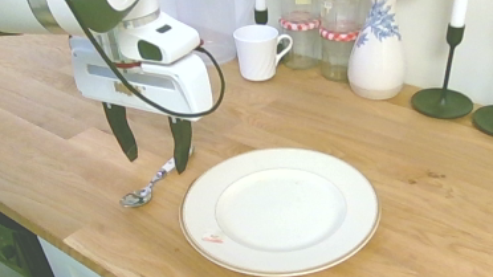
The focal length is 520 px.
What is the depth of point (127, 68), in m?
0.629
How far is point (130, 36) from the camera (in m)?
0.588
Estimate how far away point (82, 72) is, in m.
0.681
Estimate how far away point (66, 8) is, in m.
0.483
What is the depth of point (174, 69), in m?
0.602
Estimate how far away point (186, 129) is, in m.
0.688
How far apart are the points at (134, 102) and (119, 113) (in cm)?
5.0
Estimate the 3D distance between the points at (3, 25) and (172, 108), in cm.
19.8
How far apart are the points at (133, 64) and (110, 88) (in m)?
0.068
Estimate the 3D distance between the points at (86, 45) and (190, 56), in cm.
14.6
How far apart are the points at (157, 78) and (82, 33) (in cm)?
12.6
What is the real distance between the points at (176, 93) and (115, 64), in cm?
8.2
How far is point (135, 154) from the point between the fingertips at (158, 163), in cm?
4.0
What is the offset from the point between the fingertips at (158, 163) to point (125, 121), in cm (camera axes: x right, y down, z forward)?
-3.9, -5.7, -2.5
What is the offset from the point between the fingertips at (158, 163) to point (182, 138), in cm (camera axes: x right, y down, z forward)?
4.8, -2.9, -5.9
